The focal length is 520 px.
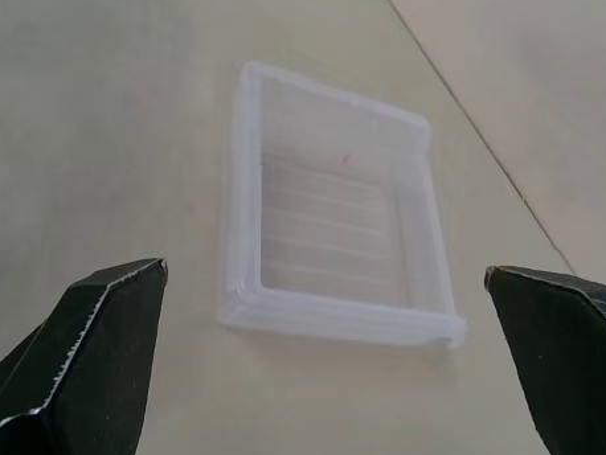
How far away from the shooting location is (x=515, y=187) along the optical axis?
0.337 meters

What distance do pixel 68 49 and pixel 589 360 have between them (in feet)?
0.756

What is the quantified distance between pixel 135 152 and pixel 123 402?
156mm

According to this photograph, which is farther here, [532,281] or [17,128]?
[17,128]

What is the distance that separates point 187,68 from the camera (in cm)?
25.2

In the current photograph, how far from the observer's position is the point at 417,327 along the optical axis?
0.729 feet

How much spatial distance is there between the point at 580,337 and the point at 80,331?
0.068 meters

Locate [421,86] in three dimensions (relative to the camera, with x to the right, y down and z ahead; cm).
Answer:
(7.7, -9.1, 34.1)

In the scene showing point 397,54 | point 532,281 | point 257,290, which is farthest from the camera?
point 397,54

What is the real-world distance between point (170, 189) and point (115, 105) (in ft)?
0.151

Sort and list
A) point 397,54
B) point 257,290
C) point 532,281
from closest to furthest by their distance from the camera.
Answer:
point 532,281, point 257,290, point 397,54

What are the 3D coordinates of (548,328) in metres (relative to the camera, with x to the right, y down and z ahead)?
(0.039, 0.016, 0.082)

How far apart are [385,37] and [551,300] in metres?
0.303

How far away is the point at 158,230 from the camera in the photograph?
0.662 ft

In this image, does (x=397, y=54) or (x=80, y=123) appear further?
(x=397, y=54)

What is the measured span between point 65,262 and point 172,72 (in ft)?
0.365

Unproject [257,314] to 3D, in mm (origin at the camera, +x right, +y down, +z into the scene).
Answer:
(-17, 32, 193)

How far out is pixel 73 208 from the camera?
0.190 metres

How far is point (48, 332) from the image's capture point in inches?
2.58

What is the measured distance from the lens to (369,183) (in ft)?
0.881

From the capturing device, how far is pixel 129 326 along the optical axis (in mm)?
80

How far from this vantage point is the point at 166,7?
10.50 inches

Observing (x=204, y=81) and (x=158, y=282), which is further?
(x=204, y=81)
